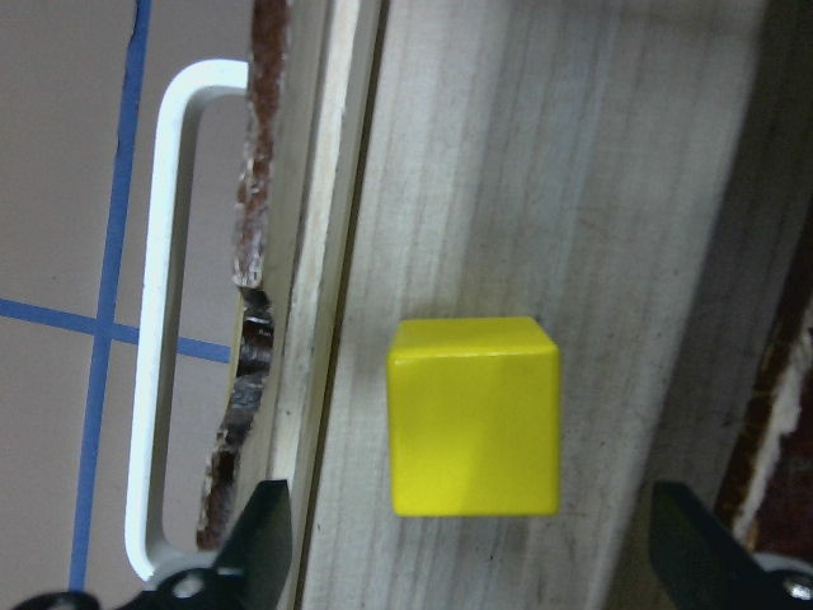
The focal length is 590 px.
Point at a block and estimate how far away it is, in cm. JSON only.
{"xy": [473, 381], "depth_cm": 16.5}
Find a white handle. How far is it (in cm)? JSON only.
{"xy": [210, 79], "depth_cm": 16.5}
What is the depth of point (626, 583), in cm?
23.7
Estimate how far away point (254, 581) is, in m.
0.111
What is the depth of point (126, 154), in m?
0.332
